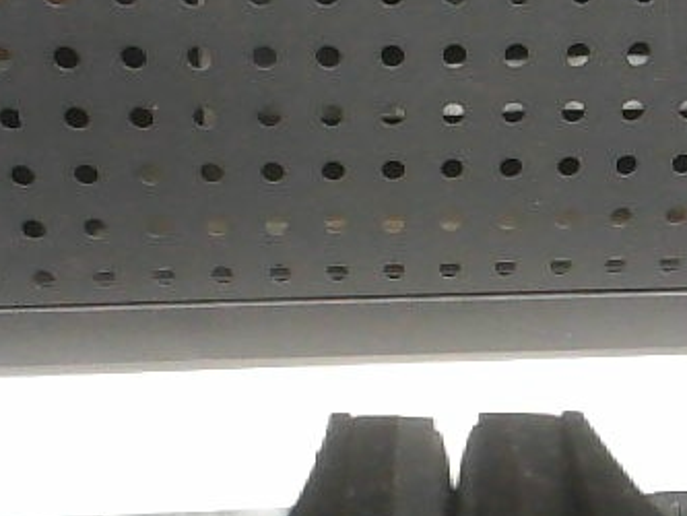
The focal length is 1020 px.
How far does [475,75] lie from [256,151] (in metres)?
0.06

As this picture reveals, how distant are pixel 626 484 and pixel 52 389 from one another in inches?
9.25

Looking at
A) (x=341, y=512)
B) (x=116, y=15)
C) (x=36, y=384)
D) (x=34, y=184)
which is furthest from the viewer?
(x=36, y=384)

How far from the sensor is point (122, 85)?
266 mm

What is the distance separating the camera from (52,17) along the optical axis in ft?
0.85

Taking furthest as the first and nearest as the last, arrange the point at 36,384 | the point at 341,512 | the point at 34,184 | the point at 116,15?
the point at 36,384 → the point at 34,184 → the point at 116,15 → the point at 341,512

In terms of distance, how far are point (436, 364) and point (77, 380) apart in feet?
0.34

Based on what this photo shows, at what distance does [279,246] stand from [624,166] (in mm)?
98

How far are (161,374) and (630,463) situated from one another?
13.6cm

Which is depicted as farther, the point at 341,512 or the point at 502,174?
the point at 502,174

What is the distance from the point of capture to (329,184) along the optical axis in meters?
0.28

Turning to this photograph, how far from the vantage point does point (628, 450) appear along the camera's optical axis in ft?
0.93

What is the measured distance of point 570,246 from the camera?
0.28 m

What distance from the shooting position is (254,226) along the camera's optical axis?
0.933ft

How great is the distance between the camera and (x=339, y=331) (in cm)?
30.1

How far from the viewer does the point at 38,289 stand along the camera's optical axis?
0.970 ft

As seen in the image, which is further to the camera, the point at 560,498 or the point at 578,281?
the point at 578,281

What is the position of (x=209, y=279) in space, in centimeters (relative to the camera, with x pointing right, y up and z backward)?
(-3.7, -0.6, -29.3)

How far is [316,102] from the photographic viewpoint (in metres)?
0.27

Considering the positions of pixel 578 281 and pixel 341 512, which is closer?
pixel 341 512

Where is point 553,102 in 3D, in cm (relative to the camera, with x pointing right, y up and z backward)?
(5.5, 4.1, -26.3)

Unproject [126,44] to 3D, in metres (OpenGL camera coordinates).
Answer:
(-0.053, 0.053, -0.261)

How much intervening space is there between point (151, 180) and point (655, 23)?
13.8cm
